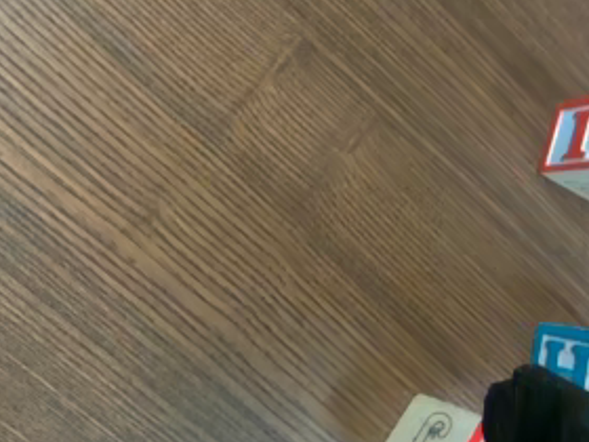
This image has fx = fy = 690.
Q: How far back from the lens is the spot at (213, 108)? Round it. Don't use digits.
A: twenty-one centimetres
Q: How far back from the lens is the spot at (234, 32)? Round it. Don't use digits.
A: twenty-one centimetres
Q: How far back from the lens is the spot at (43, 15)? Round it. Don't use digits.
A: eighteen centimetres
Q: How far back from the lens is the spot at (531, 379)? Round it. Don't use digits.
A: ten centimetres
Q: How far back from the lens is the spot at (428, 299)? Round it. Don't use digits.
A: twenty-four centimetres
